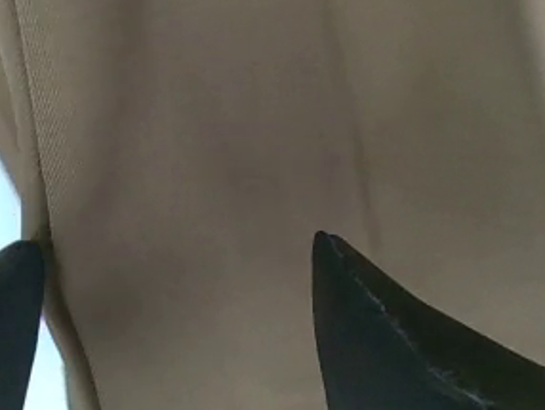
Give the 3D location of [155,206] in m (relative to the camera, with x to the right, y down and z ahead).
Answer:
(-0.027, 0.000, 0.169)

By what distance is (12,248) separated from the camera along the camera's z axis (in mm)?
134

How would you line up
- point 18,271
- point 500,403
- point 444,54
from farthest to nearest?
point 444,54, point 18,271, point 500,403

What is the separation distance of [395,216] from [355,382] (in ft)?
0.241

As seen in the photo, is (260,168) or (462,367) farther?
(260,168)

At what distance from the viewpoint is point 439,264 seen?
0.181 meters

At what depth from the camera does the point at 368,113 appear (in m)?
0.169

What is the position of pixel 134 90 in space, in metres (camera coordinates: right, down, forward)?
(-0.030, -0.025, 0.158)

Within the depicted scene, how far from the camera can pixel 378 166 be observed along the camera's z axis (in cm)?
17.4

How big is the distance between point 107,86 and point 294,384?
90 mm

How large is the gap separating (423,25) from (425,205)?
41mm

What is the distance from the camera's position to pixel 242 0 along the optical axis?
0.514 feet

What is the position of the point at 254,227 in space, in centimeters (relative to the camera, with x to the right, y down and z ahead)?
(-0.5, 0.5, 17.8)

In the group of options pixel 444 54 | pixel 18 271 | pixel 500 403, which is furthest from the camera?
pixel 444 54

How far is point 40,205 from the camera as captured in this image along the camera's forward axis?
0.518ft

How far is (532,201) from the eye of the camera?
0.172 metres

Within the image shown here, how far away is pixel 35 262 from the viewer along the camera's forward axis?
0.450ft

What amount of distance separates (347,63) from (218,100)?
0.096 ft

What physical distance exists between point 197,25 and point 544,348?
110mm

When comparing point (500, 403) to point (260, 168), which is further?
point (260, 168)

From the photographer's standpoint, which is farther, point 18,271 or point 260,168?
point 260,168

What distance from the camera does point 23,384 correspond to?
13.1 cm
